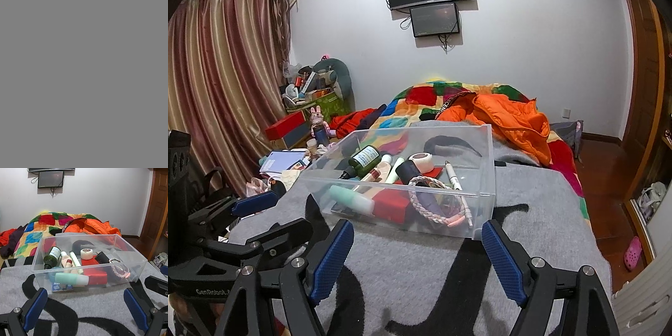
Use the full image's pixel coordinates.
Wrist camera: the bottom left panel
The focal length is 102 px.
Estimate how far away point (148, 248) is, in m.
2.03
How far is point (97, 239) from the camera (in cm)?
33.4
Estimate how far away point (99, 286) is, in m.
0.23
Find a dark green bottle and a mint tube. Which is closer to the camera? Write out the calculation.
Dark green bottle: pixel (52, 256), depth ≈ 26.7 cm
Mint tube: pixel (69, 279), depth ≈ 19.5 cm
Compare the depths: 19.5 < 26.7
Closer: mint tube
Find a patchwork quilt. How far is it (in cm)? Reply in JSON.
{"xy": [32, 236], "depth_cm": 64.8}
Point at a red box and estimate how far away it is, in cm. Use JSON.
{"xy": [96, 276], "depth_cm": 20.7}
